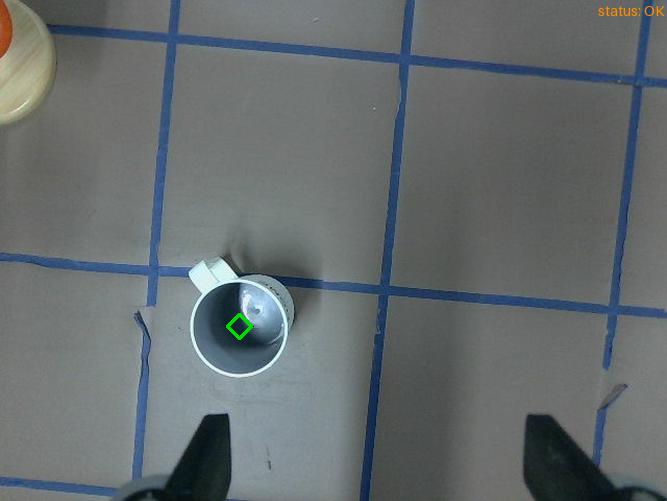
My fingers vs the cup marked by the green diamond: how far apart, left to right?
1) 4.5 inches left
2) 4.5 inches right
1) 4.5 inches left
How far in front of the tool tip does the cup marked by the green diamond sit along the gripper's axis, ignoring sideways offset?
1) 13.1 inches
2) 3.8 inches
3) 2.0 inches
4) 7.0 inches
1) 13.1 inches
